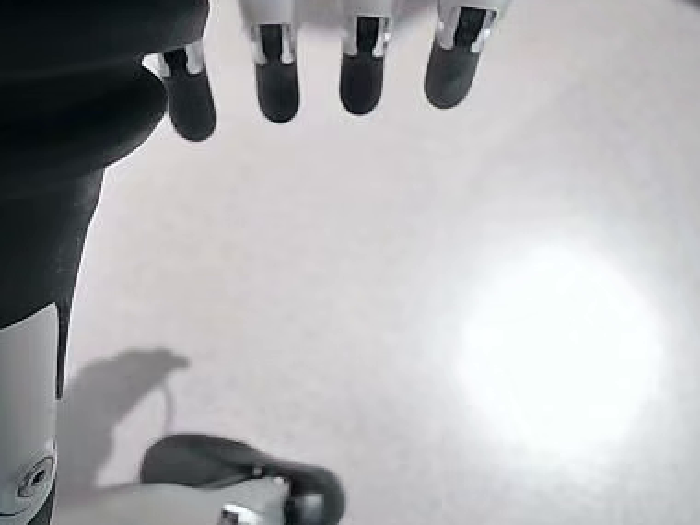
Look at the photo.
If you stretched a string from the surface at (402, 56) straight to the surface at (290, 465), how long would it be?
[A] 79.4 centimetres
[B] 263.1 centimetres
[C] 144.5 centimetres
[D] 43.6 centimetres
D
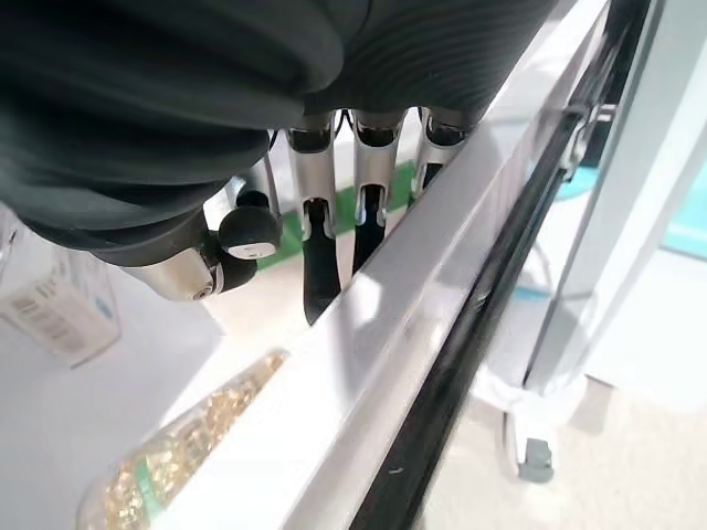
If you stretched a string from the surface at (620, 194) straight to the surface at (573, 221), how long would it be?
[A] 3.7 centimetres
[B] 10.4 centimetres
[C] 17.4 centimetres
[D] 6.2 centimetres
A
